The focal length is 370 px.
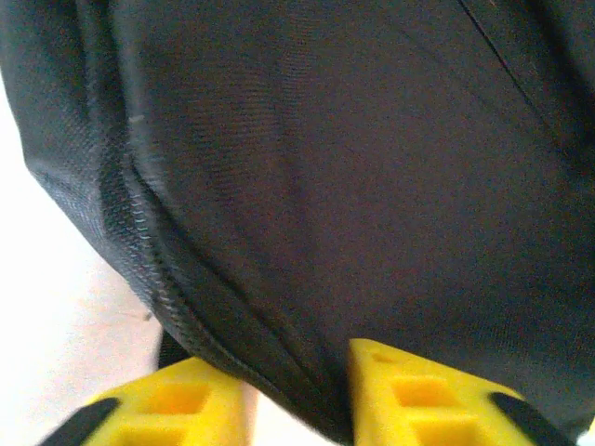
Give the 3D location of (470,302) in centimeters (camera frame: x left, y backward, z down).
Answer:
(-8.0, -16.9, 3.7)

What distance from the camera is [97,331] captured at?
13.8 cm

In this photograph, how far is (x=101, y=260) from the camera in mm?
136

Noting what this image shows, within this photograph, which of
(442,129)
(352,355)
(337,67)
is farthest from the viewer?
(442,129)

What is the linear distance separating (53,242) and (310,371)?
0.338 feet

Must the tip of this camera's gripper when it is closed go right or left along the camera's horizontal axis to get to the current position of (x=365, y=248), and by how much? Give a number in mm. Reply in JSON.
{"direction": "right", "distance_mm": 24}

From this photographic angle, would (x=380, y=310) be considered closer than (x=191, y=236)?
No

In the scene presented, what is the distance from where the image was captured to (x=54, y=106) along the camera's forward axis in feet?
0.241

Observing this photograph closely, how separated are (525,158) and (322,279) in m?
0.137

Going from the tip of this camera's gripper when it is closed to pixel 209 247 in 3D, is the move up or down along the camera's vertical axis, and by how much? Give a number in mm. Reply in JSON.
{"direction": "up", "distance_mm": 30}

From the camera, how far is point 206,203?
0.075m

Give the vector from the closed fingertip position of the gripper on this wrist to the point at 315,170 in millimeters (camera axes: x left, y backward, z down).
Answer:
(-4, -31, -52)

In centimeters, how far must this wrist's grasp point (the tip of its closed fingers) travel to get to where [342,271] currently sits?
4.4

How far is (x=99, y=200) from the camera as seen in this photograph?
0.223ft

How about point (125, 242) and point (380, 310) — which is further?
point (380, 310)

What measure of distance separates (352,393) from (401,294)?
0.224ft

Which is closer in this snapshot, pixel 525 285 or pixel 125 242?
pixel 125 242

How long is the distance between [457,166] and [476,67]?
46 mm

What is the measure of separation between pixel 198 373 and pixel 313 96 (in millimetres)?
91

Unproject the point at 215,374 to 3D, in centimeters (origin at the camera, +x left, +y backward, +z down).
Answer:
(1.7, -7.3, 3.1)

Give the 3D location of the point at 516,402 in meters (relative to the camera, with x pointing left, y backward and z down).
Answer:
(-0.037, -0.062, 0.031)

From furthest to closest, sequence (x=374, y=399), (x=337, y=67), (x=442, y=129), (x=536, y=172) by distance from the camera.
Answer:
1. (x=536, y=172)
2. (x=442, y=129)
3. (x=337, y=67)
4. (x=374, y=399)

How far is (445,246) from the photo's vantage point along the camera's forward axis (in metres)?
0.161

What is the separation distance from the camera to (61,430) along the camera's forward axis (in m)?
0.056

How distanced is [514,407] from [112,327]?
0.135m

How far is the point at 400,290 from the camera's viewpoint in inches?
5.80

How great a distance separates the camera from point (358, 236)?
5.35 inches
